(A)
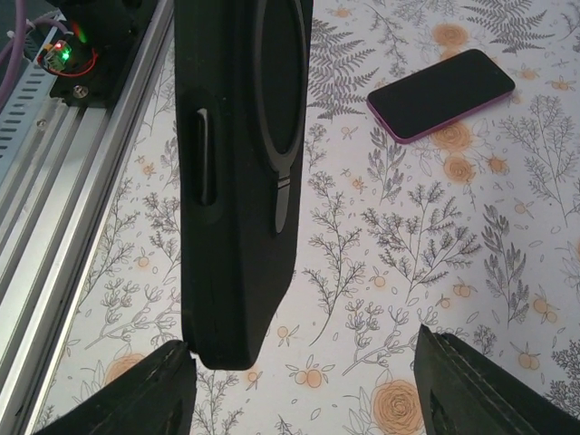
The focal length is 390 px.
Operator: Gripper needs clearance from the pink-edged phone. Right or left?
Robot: Left
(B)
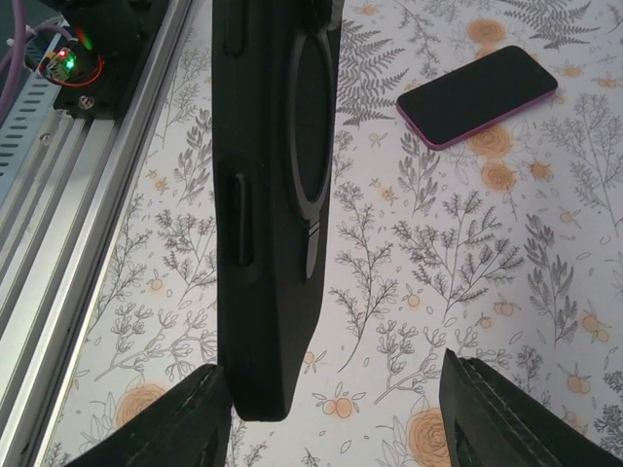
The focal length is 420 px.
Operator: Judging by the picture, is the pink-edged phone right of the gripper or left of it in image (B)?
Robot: Right
